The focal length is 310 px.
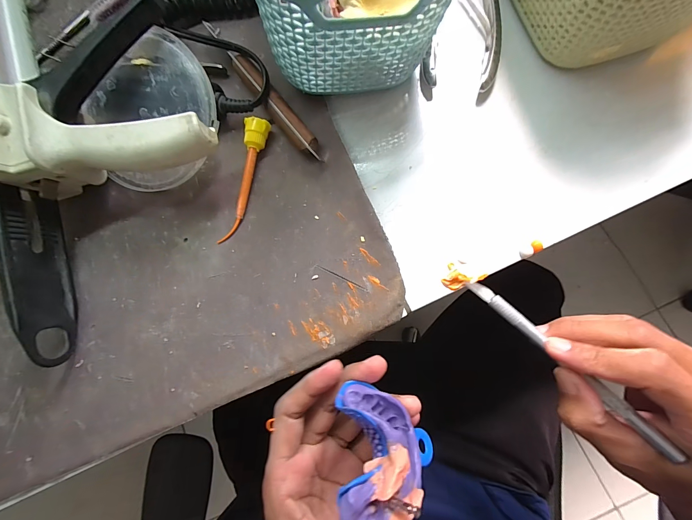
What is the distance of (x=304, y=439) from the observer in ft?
0.63

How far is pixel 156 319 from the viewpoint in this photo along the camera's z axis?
20.7 centimetres

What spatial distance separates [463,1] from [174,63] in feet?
0.71

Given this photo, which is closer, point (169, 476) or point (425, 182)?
point (425, 182)

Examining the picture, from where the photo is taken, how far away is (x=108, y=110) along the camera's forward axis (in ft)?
0.72

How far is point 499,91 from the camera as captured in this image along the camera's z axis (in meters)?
0.22

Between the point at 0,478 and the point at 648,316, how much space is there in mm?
1348

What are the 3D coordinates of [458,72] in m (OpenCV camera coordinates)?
(0.084, -0.141, 0.230)

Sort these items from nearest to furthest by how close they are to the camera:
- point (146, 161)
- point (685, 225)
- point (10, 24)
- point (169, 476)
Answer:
point (146, 161), point (10, 24), point (169, 476), point (685, 225)

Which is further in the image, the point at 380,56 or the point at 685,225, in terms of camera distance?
the point at 685,225

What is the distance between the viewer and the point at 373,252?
20.7 centimetres

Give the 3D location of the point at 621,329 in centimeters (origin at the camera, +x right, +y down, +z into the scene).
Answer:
(14.9, 3.7, 16.5)

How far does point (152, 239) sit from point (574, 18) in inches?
12.05

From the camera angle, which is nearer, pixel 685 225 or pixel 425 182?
pixel 425 182

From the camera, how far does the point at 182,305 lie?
209mm

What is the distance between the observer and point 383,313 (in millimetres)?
201

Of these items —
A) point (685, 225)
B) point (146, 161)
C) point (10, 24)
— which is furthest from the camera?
point (685, 225)

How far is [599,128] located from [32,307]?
0.39 metres

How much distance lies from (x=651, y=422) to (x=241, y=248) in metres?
0.26

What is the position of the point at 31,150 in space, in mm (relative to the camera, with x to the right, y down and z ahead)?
(-174, -60, 169)

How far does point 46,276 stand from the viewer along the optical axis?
19.8 cm

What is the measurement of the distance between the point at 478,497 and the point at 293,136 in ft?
1.37

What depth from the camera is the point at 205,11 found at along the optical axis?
0.24m
